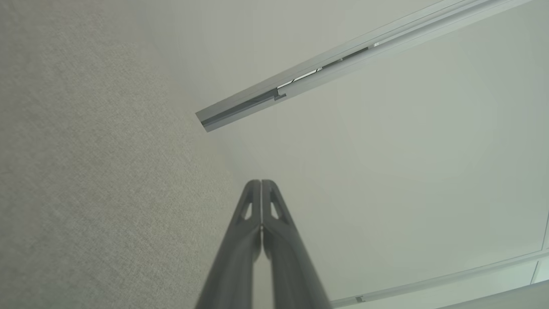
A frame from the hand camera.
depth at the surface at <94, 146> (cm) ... 17.3
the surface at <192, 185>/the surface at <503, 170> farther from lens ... surface at <503, 170>
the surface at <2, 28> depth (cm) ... 14.0
